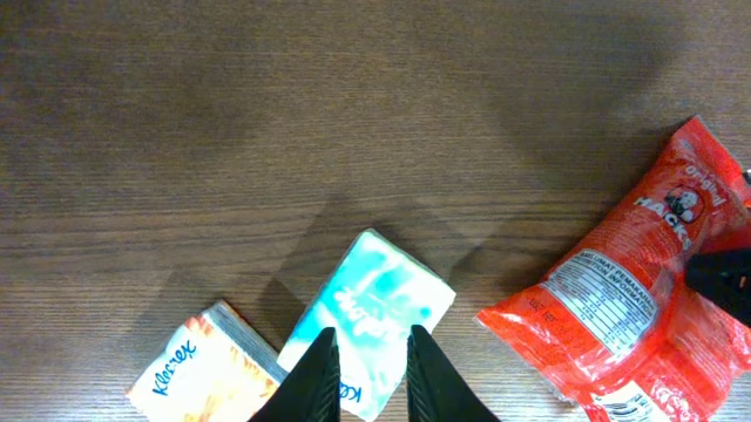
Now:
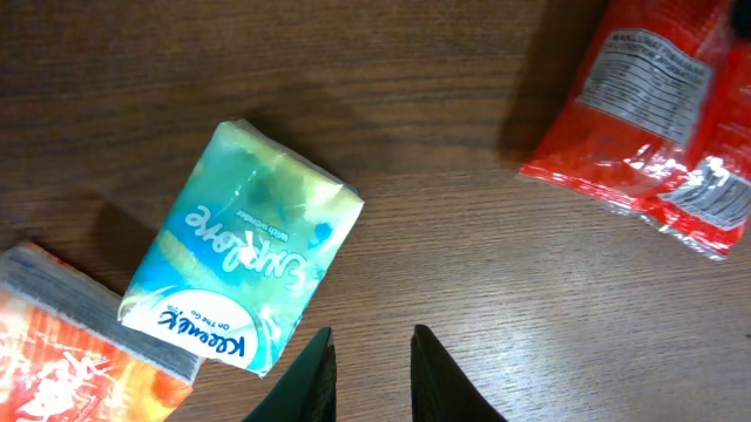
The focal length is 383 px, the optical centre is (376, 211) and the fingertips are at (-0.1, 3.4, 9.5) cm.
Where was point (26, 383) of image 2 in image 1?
[218, 400]
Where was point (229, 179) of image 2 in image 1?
[366, 270]
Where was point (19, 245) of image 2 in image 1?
[218, 302]
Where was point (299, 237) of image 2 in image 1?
[409, 315]
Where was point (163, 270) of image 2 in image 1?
[313, 330]
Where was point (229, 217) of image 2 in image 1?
[362, 296]
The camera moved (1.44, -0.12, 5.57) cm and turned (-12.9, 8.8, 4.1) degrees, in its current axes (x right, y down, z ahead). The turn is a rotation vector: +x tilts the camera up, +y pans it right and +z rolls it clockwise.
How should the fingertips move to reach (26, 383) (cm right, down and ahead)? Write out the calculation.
Same point in image 1: (218, 400)
Lens distortion: small
Corrected for the turn = (218, 400) rotated by (12.9, -8.8, -4.1) degrees = (173, 324)
Shift in x = 173 − 26 = 147 px
Pixels from centre = 173 − 376 = -203 px
Depth = (focal length × move right − pixels from centre × move ahead) / shift = (383 × 1.44 − (-203) × 5.57) / 147 = (551.52 − (-1130.71)) / 147 = 1682.23 / 147 = 11.4 cm
Right of the camera ≈ -10.6 cm
Down from the camera ≈ 5.2 cm
Offset = (right, down, depth) − fingertips = (-10.6, 5.2, 11.4) − (-0.1, 3.4, 9.5) = (-10.5, 1.8, 1.9) cm
Between the fingers? no
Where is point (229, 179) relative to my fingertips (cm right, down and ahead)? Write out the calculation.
Same point in image 1: (366, 270)
Lens distortion: small
Corrected for the turn = (366, 270) rotated by (12.9, -8.8, -4.1) degrees = (308, 186)
Shift in x = 308 − 229 = 79 px
Pixels from centre = 308 − 376 = -68 px
Depth = (focal length × move right − pixels from centre × move ahead) / shift = (383 × 1.44 − (-68) × 5.57) / 79 = (551.52 − (-378.76)) / 79 = 930.28 / 79 = 11.8 cm
Right of the camera = (x − centre x) × depth / focal length = (229 − 376) × 11.8 / 383 = -4.5 cm
Down from the camera = (y − centre y) × depth / focal length = (179 − 211) × 11.8 / 383 = -1.0 cm
Offset = (right, down, depth) − fingertips = (-4.5, -1.0, 11.8) − (-0.1, 3.4, 9.5) = (-4.4, -4.4, 2.3) cm
Between the fingers? no
